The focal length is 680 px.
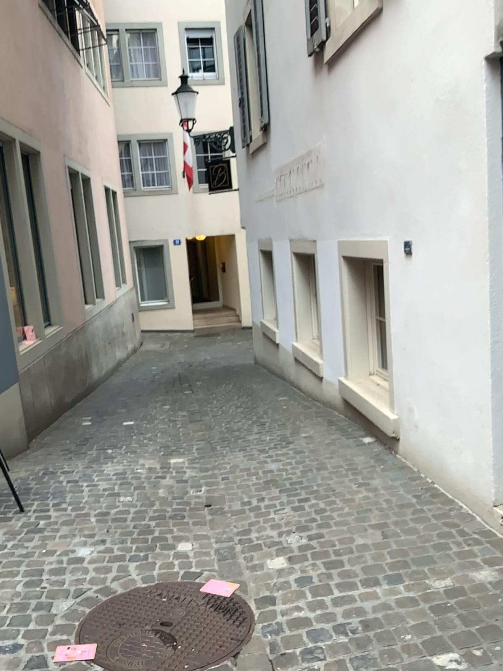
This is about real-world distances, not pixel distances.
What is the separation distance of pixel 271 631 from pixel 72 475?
2392 mm

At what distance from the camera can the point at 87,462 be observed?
4.93m

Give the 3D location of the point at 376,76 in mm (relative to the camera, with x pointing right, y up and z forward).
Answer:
(795, 1653, 4349)

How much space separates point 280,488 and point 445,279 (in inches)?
63.7

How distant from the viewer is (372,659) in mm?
2374

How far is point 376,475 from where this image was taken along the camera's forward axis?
4172mm

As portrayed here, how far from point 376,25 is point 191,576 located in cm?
343

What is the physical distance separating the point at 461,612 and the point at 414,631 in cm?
22

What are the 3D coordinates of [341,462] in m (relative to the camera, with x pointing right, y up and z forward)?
(0.60, -0.85, 4.53)

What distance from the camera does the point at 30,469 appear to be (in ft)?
15.7

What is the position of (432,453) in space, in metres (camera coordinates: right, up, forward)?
(1.05, -0.69, 3.92)

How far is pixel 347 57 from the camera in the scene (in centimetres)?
496

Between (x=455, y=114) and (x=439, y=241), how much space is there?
660mm

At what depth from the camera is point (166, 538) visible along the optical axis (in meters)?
3.53

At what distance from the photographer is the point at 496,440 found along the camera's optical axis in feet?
10.5

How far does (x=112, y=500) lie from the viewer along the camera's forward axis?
4.12 meters

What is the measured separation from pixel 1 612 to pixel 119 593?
483 mm

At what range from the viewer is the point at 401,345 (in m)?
4.32
